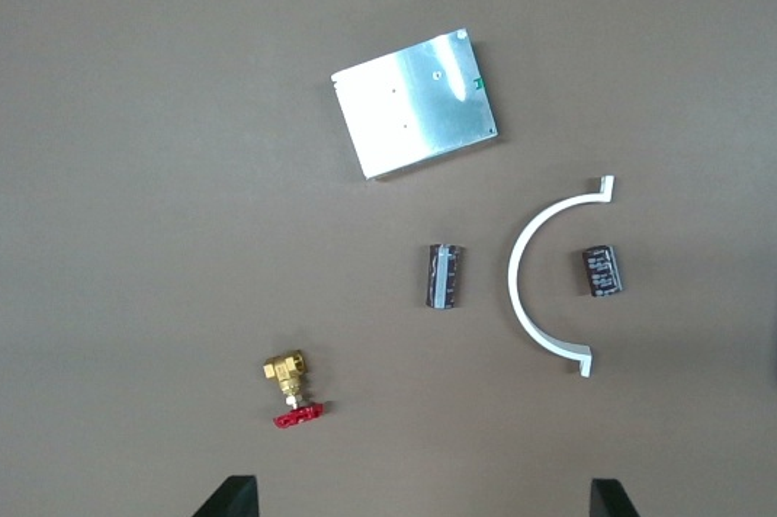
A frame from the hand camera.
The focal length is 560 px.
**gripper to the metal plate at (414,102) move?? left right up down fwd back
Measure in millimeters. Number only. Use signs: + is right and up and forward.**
(-31, +209, +371)

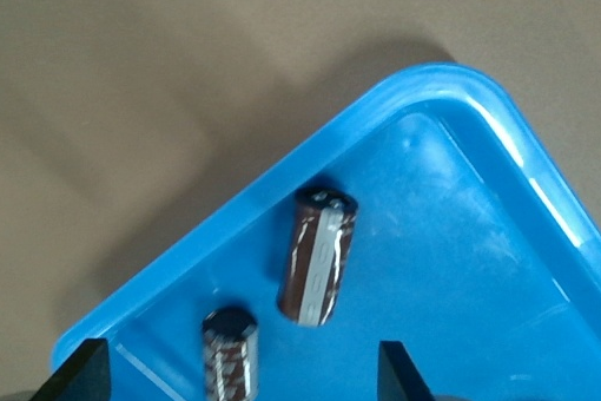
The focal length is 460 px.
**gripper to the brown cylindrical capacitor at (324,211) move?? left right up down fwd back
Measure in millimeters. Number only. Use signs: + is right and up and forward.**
(+33, +51, +36)

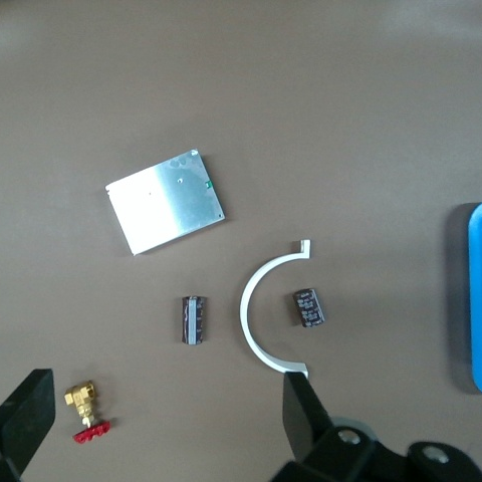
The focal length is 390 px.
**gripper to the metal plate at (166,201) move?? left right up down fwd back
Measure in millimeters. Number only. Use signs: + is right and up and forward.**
(-25, +89, +355)

